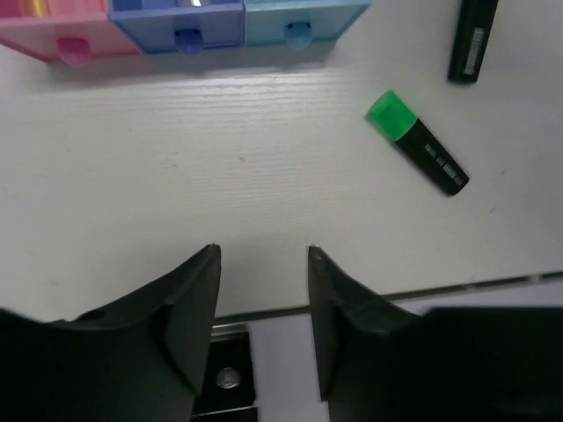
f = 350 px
**Question:** Robot, how far are your fingertips from the green-black highlighter in centimeters?
**Answer:** 18.2 centimeters

**Question:** which way to nudge the arm for the pink bin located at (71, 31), left or right
**Answer:** left

**Question:** Along the tool's pointing axis, how far past the tip is the pink bin in centimeters?
**Answer:** 12.6 centimeters

